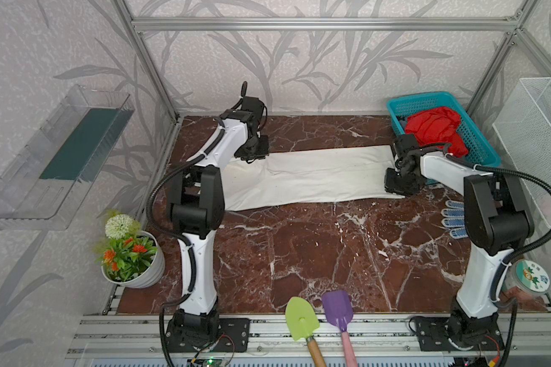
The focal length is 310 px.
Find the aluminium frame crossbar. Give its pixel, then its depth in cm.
(139, 25), 95.8 cm
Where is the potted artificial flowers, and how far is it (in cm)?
(129, 256), 71.5 cm
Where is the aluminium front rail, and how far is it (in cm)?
(97, 335), 76.5 cm
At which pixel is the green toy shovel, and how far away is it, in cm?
(301, 320), 75.9 cm
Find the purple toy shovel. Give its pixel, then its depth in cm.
(338, 307), 78.3 cm
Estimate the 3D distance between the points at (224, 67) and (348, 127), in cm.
51.1
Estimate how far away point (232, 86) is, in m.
1.183
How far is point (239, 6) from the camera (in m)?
0.948
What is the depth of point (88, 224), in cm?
81.2
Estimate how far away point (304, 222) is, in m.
0.948
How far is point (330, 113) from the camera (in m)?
1.287
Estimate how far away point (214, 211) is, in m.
0.576
